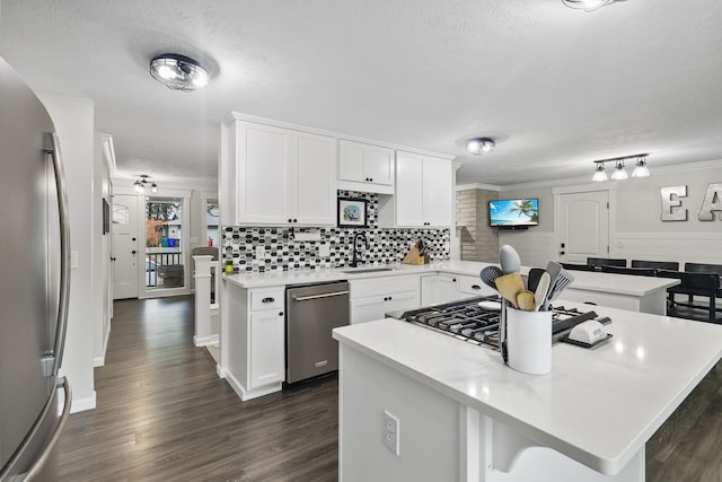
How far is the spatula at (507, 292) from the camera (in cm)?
90.3
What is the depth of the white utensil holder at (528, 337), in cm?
88.0
